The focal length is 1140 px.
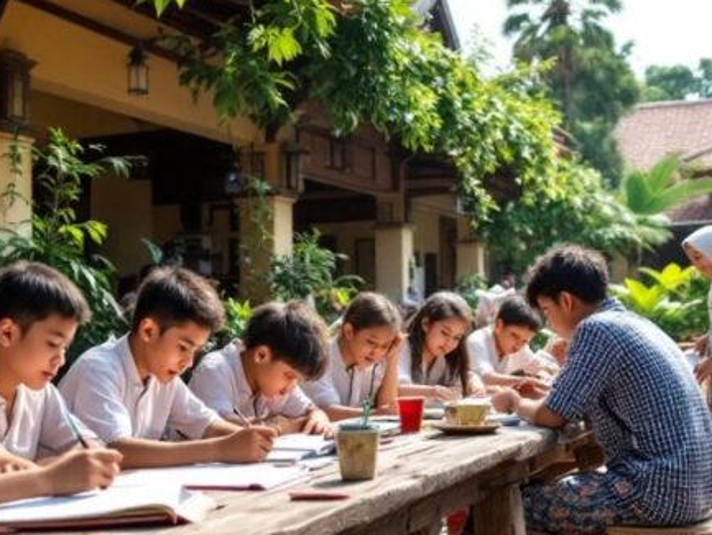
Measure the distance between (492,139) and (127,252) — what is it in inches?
175

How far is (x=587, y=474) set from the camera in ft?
11.7

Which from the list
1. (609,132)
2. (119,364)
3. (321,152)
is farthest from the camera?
(609,132)

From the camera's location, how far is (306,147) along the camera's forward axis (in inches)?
409

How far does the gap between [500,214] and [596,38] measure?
1169 centimetres

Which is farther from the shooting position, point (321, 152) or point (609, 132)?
point (609, 132)

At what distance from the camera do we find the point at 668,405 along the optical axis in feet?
11.4

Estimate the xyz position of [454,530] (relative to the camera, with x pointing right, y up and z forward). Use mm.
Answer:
(398, -1068, 4681)

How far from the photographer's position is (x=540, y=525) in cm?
358

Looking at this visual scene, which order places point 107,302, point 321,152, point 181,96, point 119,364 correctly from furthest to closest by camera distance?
point 321,152
point 181,96
point 107,302
point 119,364

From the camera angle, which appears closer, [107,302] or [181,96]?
[107,302]

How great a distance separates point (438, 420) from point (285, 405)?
1.69 feet

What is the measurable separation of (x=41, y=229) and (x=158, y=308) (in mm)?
3467

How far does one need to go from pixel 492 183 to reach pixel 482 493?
1188 cm

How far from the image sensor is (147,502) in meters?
1.67

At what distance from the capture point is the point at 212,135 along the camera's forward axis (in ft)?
29.7

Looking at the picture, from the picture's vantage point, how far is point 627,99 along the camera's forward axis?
1025 inches

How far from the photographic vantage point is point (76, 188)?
6364 millimetres

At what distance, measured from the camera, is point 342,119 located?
25.2 feet

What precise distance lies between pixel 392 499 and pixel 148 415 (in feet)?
3.82

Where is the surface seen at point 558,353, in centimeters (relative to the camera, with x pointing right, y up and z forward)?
(101, -43, 585)

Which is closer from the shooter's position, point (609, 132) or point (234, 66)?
point (234, 66)

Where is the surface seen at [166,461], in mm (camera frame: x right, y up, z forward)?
(-431, -443, 2580)
